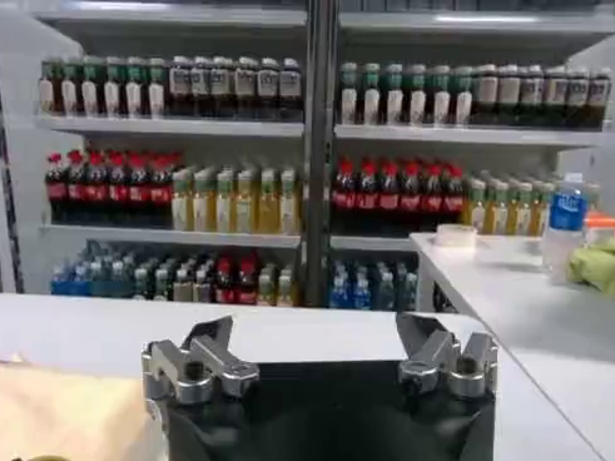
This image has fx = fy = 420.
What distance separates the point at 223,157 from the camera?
65.2 in
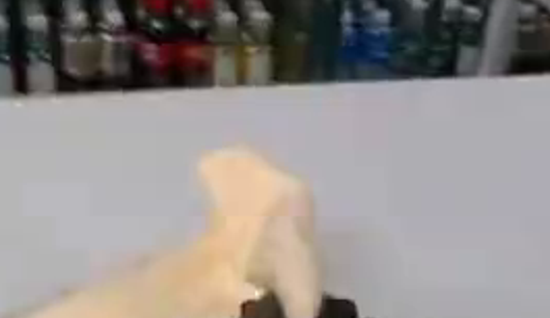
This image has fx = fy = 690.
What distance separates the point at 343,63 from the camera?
57.6 in
